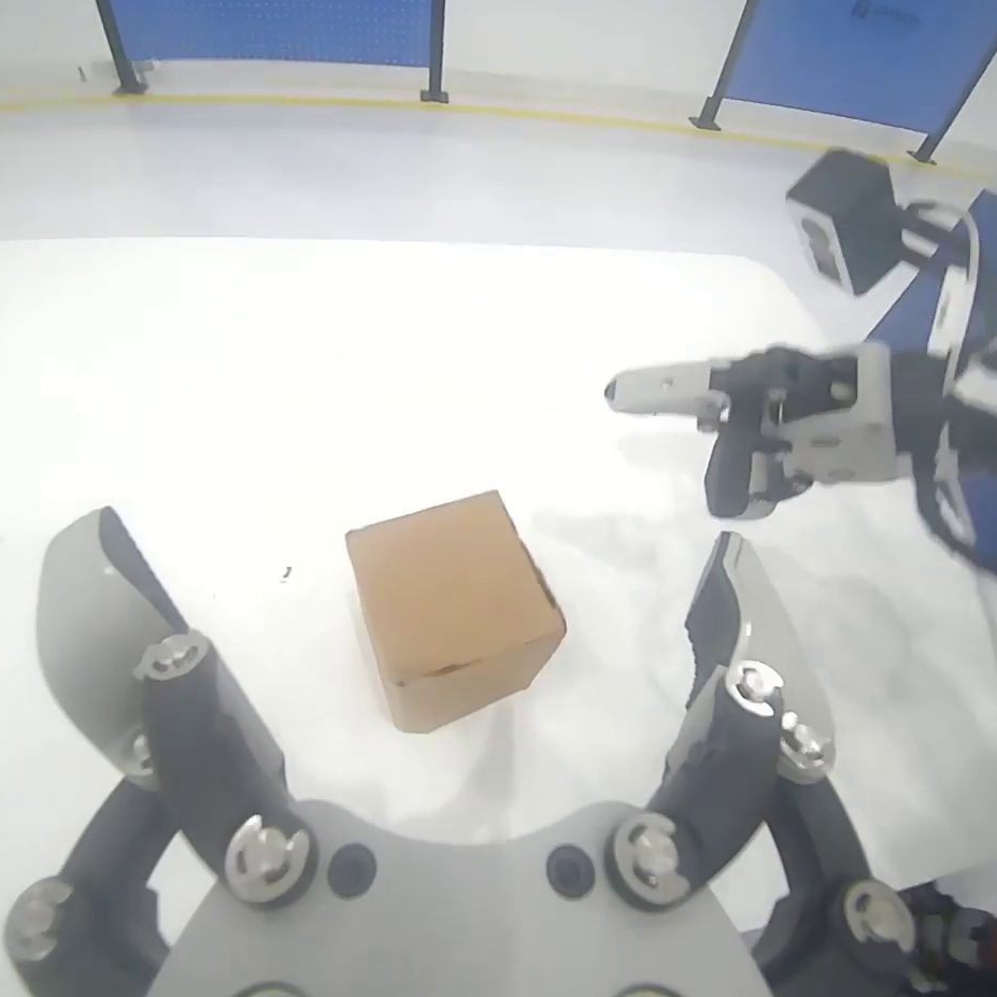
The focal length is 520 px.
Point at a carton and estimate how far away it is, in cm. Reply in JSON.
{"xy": [451, 602], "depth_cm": 23.0}
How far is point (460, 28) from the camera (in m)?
2.355
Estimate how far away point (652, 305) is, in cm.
51.8
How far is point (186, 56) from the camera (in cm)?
236.6
